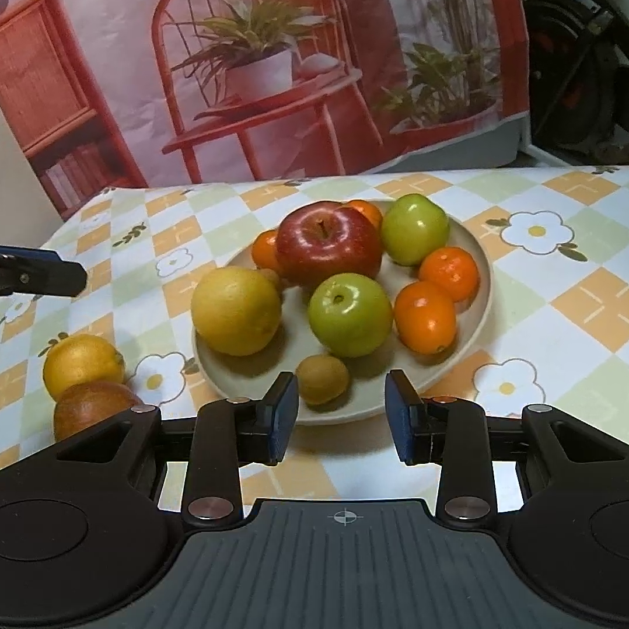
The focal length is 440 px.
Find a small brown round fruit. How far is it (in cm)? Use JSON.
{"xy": [83, 406], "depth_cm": 20.3}
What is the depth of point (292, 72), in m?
0.85
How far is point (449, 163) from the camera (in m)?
1.16
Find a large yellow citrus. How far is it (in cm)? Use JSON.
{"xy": [235, 303], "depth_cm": 25.5}
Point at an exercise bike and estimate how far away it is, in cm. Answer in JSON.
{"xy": [598, 77], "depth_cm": 91.9}
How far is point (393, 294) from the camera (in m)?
0.29
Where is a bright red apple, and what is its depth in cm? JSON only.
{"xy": [322, 240], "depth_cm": 27.1}
